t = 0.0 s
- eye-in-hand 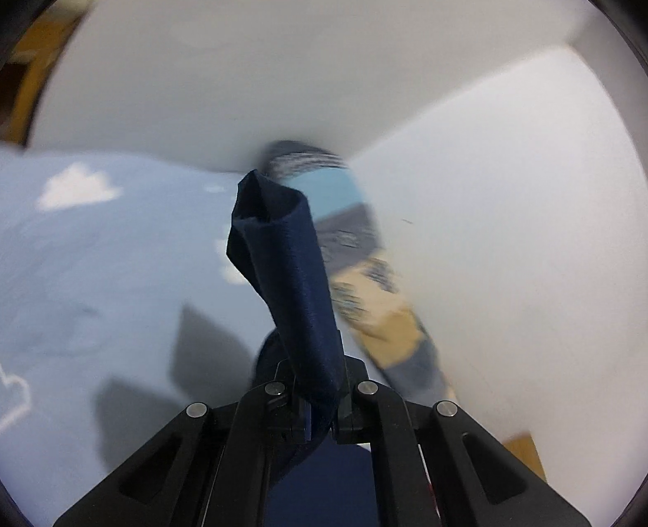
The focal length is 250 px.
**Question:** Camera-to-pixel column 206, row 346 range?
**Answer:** About 259 millimeters.

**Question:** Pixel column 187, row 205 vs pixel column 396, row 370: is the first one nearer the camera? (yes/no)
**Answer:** Yes.

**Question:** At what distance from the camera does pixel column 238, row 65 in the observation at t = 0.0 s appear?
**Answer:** About 299 millimeters.

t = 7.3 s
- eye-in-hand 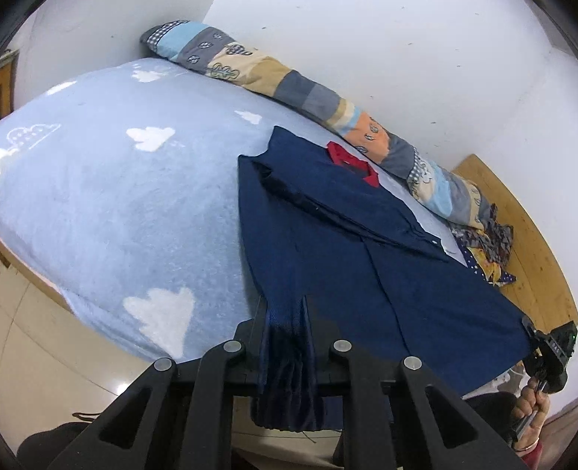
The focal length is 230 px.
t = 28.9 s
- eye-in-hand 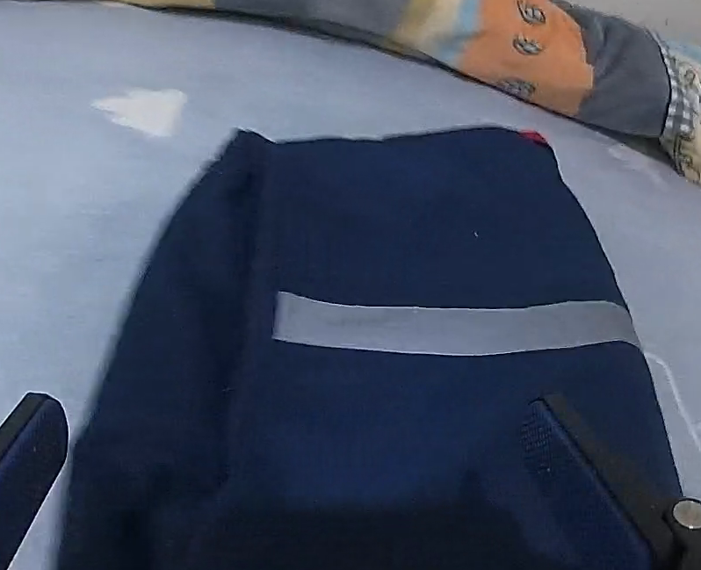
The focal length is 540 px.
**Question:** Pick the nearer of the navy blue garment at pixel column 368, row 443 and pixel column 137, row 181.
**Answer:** The navy blue garment at pixel column 368, row 443.

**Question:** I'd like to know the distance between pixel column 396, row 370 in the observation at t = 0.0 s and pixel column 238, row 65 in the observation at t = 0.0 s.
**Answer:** About 769 millimeters.

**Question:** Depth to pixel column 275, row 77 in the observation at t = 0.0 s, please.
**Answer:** About 373 millimeters.

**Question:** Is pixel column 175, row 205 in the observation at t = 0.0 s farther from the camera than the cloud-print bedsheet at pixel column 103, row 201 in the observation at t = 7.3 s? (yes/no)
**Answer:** Yes.

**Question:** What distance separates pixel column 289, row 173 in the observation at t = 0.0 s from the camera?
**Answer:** About 628 millimeters.

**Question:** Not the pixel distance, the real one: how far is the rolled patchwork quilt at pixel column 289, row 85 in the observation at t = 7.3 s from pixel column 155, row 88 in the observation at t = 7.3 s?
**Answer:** About 468 millimeters.

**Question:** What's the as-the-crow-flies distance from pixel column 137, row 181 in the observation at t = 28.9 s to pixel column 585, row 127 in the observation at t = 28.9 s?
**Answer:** About 605 millimeters.

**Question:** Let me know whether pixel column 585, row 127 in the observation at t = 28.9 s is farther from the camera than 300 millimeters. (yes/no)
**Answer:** Yes.

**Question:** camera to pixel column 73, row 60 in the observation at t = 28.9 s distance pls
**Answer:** About 441 millimeters.

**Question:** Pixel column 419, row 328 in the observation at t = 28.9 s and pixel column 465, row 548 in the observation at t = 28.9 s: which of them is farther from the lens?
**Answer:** Pixel column 419, row 328 in the observation at t = 28.9 s.

